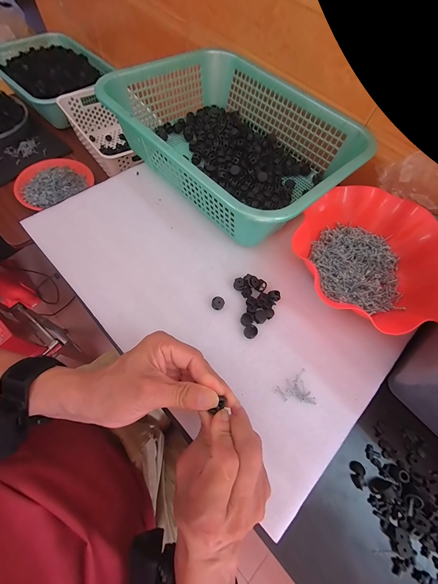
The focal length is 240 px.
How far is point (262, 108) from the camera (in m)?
0.35
